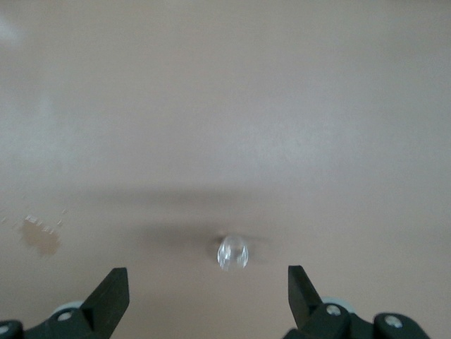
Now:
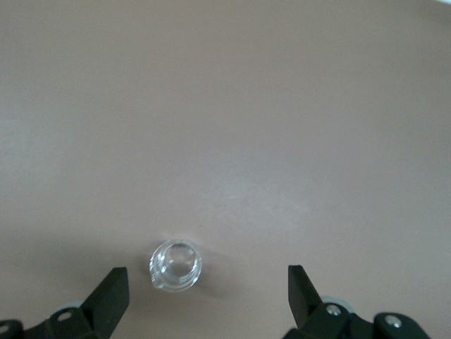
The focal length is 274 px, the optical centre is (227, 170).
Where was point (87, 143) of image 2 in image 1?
[156, 187]
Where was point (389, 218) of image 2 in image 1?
[377, 190]
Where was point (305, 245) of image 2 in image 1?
[317, 222]
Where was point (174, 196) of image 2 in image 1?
[222, 208]
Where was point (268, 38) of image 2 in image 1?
[261, 70]
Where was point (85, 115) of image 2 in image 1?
[149, 168]
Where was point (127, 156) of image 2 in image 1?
[184, 189]
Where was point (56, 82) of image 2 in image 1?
[123, 150]
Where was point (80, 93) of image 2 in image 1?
[141, 153]
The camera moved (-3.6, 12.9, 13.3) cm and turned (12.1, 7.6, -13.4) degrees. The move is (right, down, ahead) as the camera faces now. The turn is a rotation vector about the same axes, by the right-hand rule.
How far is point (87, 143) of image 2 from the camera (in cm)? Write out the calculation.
In image 1: (156, 187)
Lens distortion: small
Without the rotation = (156, 187) rotated by (-12.1, -7.6, 13.4) degrees = (104, 225)
Shift in y = 225 - 143 = 82 px
Pixels from centre = 225 - 170 = 55 px
Depth = (focal length * move down - pixels from centre * move ahead) / shift = (274 * 12.9 - 55 * 13.3) / 82 = (3534.6 - 731.5) / 82 = 2803.1 / 82 = 34.2 cm
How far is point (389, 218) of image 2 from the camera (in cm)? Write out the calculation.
In image 1: (377, 190)
Lens distortion: small
Without the rotation = (377, 190) rotated by (-12.1, -7.6, 13.4) degrees = (324, 277)
Shift in x = 324 - 389 = -65 px
Pixels from centre = 324 - 227 = 97 px
Depth = (focal length * move right - pixels from centre * move ahead) / shift = (274 * (-3.6) - 97 * 13.3) / (-65) = (-986.4 - 1290.1) / (-65) = -2276.5 / (-65) = 35.0 cm
